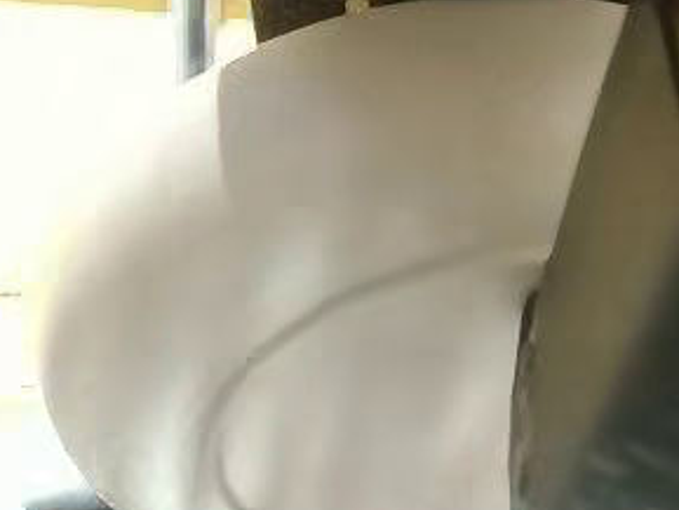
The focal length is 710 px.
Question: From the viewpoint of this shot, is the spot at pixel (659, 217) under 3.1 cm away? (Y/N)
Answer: N

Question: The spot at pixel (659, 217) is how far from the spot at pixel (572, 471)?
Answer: 3.4 cm or so.

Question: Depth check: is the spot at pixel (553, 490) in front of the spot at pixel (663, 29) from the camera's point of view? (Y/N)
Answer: N

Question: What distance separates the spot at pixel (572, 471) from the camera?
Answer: 7.6 cm from the camera.

